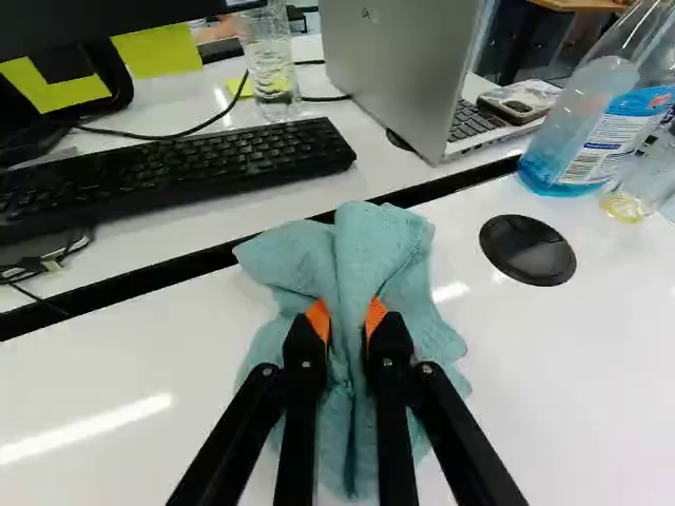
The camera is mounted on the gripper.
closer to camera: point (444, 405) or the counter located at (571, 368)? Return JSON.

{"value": "point (444, 405)"}

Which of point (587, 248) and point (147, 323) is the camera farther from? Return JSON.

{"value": "point (587, 248)"}

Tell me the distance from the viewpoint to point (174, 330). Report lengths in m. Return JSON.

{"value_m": 0.207}

